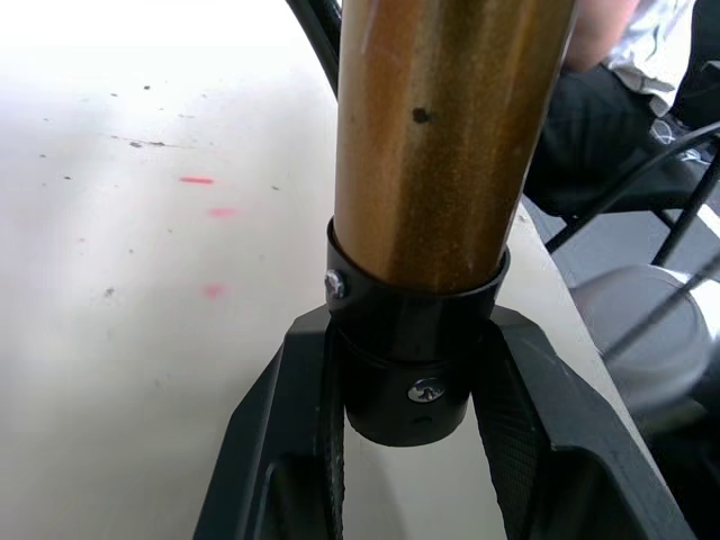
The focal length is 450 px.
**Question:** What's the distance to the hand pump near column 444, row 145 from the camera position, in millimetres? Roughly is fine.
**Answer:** 54

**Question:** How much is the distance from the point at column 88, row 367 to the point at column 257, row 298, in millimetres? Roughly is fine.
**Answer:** 44

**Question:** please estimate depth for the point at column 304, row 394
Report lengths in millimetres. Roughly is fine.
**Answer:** 64

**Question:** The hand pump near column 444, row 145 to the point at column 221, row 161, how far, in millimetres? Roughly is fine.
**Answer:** 134

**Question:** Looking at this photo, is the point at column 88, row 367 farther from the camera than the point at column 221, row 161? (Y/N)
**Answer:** N

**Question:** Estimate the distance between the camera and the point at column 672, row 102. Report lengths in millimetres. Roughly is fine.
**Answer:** 750

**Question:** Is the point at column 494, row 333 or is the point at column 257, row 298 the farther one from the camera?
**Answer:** point at column 257, row 298

